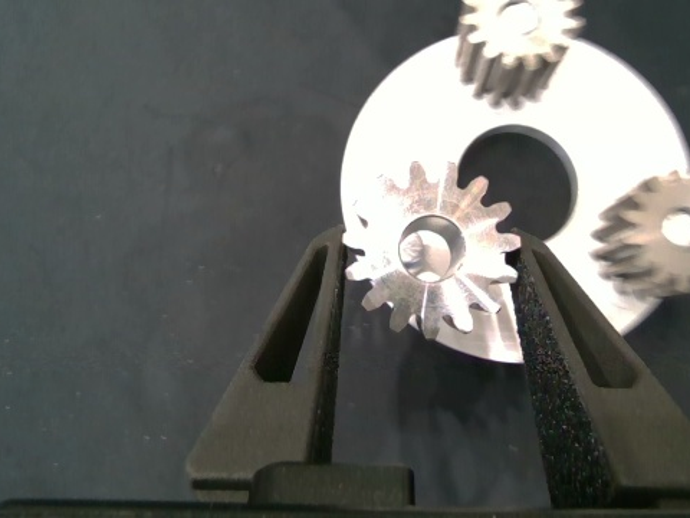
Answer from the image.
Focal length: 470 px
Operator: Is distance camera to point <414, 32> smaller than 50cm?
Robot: Yes
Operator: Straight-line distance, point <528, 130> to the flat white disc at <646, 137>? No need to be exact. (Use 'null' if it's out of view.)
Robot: 5cm
